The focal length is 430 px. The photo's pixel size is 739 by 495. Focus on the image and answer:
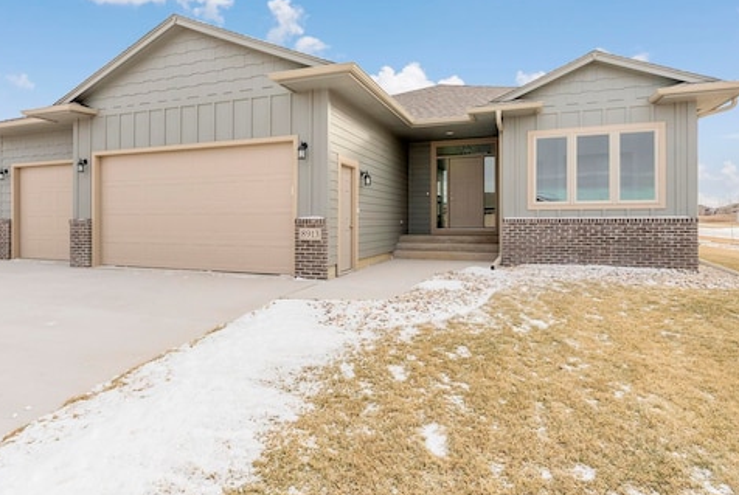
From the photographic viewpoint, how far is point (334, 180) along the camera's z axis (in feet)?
25.4

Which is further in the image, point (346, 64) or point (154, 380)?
point (346, 64)

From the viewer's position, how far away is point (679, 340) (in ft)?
14.8

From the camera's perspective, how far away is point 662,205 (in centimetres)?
884

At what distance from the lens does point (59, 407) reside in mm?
2697

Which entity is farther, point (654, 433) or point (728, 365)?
point (728, 365)

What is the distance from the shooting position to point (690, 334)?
4.71m

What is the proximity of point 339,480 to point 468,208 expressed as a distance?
11.2 meters

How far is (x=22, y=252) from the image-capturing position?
34.5 ft

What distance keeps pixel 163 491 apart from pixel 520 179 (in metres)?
8.94

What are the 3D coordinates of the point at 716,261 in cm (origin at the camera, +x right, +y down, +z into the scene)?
(789, 25, 1080)

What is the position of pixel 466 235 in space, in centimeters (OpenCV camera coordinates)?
(250, -38, 1169)

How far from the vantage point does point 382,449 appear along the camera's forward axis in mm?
2371

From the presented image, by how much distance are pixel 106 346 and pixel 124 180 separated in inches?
243

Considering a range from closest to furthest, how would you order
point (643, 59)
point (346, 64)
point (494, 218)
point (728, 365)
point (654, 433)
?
point (654, 433)
point (728, 365)
point (346, 64)
point (643, 59)
point (494, 218)

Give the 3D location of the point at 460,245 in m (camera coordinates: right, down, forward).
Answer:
(2.19, -0.08, 10.94)

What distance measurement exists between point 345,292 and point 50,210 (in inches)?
350

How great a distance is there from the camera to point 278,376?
3.24 m

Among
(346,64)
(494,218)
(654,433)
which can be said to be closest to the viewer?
(654,433)

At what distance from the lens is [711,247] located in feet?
50.6

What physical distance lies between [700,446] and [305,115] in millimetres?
6622

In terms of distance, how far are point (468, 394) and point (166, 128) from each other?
7886 mm

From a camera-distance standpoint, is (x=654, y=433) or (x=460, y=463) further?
(x=654, y=433)
